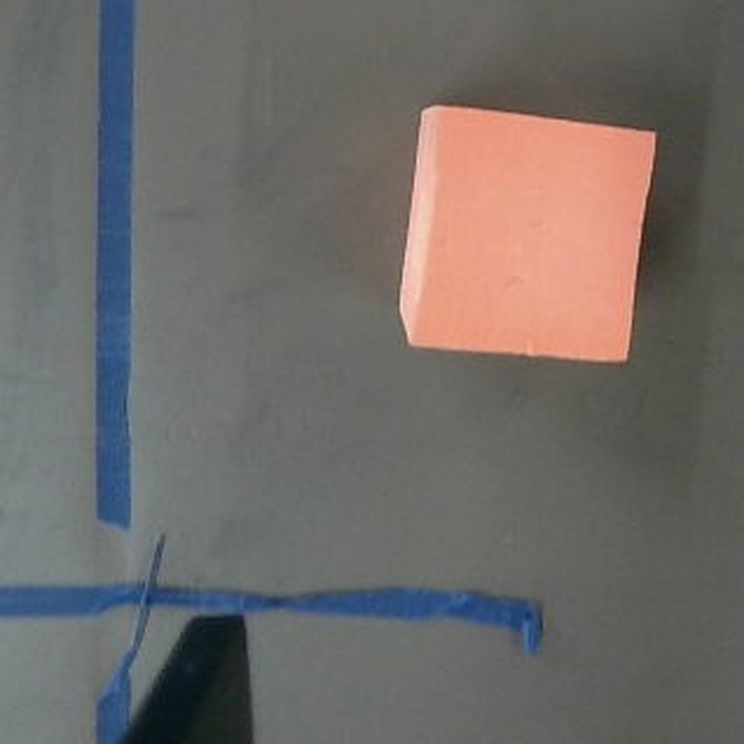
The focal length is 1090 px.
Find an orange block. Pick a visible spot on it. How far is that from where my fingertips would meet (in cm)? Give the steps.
Where the fingertips would meet: at (572, 633), depth ~ 16.0 cm
Orange block: at (525, 221), depth ~ 28.0 cm
Ahead = object depth - fingertip depth = 28.0 - 16.0 = 12.0 cm
Right of the fingertips ~ -0.3 cm
Down from the fingertips ~ -6.3 cm
Distance = sqrt(ahead**2 + right**2 + down**2) = sqrt(12.0**2 + (-0.3)**2 + (-6.3)**2) = 13.6 cm
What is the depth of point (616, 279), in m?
0.285
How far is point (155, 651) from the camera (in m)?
0.341
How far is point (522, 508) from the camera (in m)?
0.350
